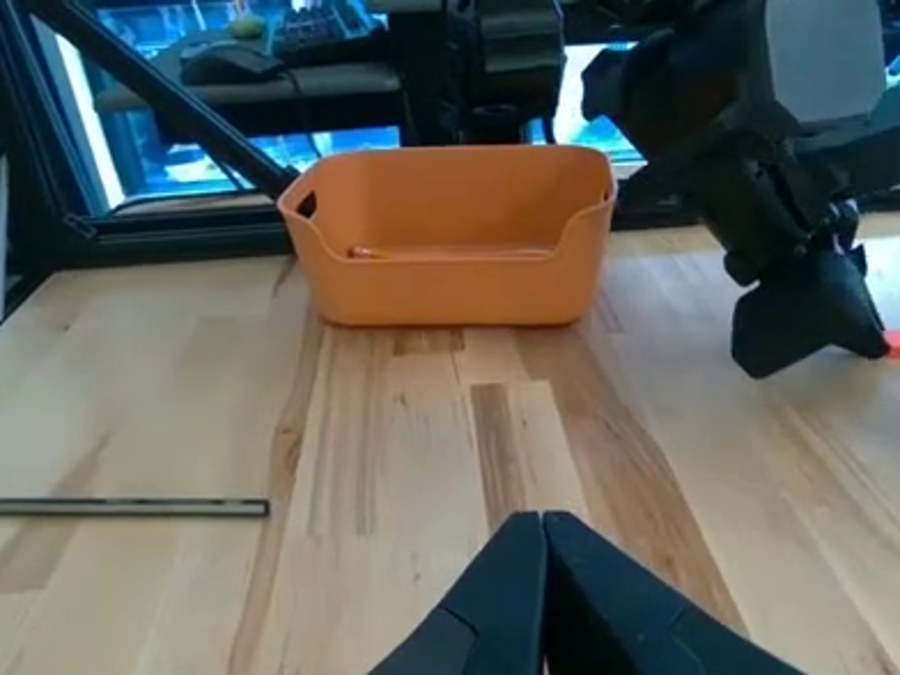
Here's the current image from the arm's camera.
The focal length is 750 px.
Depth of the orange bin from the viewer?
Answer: about 0.565 m
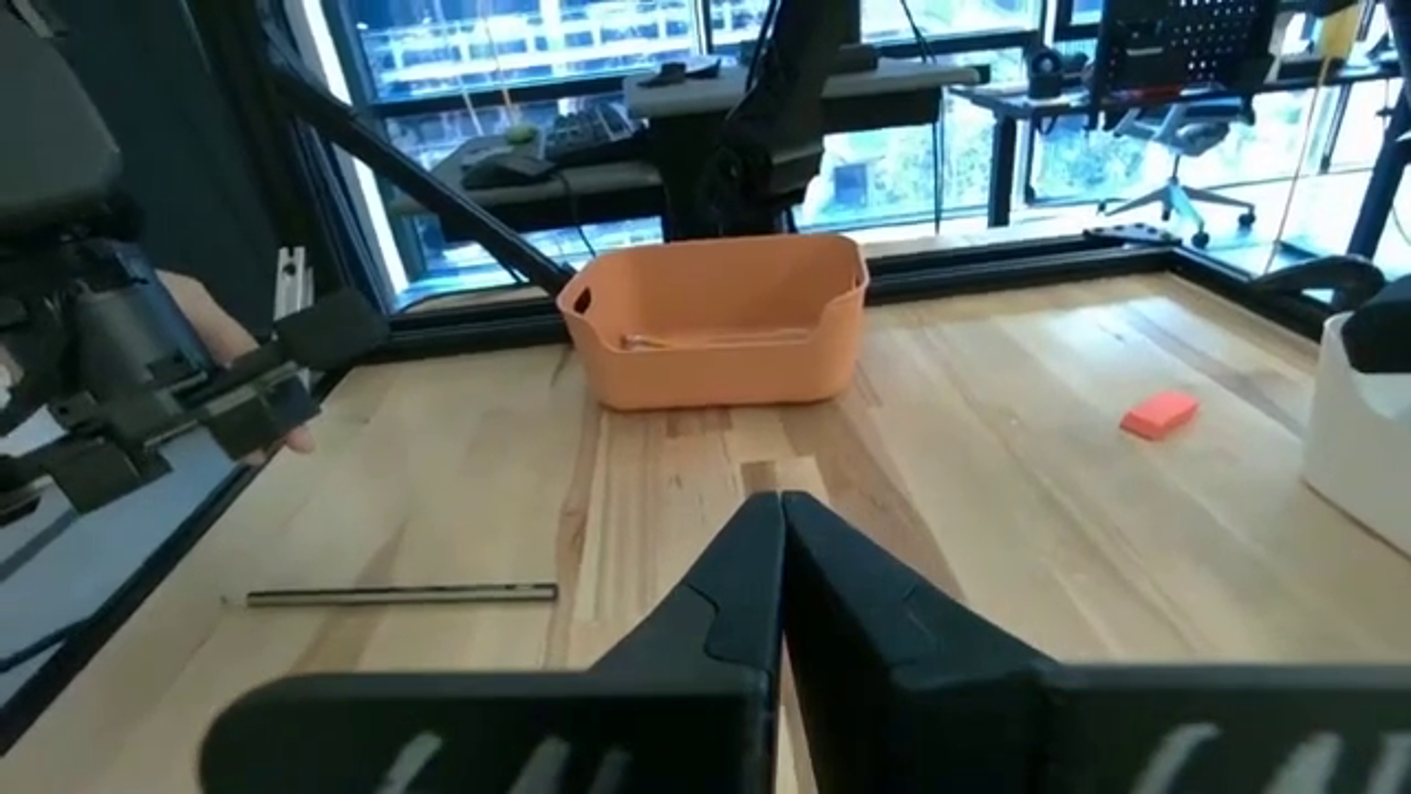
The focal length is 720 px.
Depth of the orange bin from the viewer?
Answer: about 0.589 m
